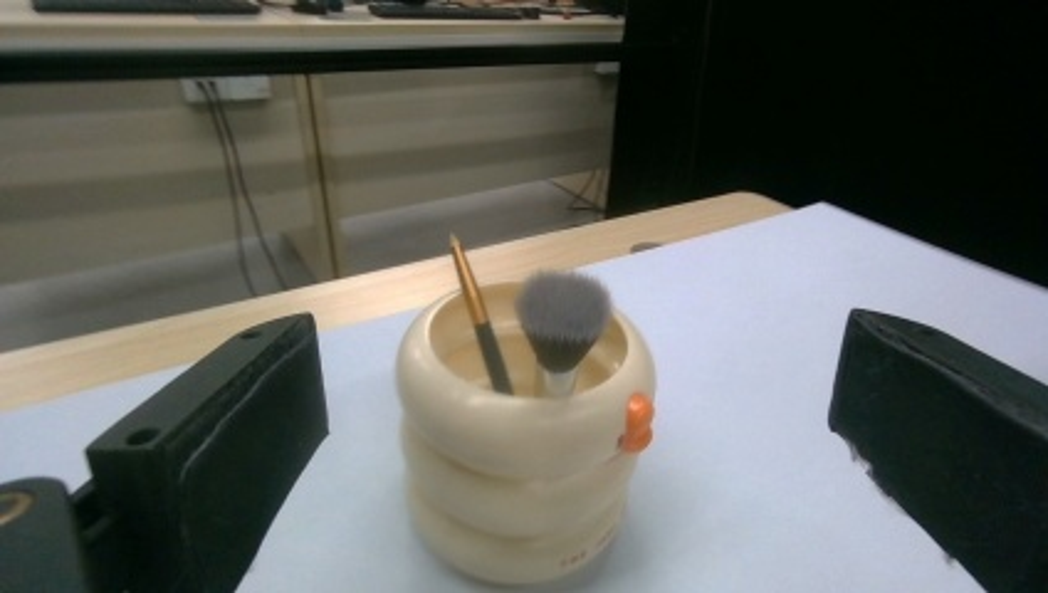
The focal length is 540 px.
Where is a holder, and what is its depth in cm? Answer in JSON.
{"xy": [525, 433], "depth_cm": 17.7}
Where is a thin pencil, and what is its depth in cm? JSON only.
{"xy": [478, 312], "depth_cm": 22.9}
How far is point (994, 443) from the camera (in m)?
0.064
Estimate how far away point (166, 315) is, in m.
1.359
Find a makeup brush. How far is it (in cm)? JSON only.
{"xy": [562, 324], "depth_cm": 14.6}
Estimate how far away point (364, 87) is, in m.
1.373
